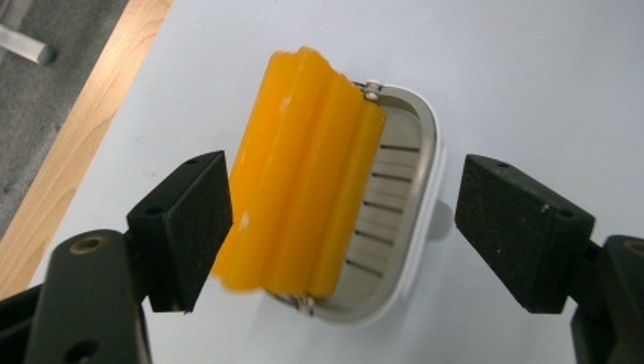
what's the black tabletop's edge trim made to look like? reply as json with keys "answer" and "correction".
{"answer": "light wood", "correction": "the tabletop is pale grey or white, not black"}
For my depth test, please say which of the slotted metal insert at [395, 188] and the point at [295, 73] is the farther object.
the slotted metal insert at [395, 188]
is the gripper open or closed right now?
the gripper is open, with its black jaws spread apart.
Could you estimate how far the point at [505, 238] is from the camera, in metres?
roughly 0.086 m
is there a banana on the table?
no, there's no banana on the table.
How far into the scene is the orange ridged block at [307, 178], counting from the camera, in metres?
roughly 0.178 m
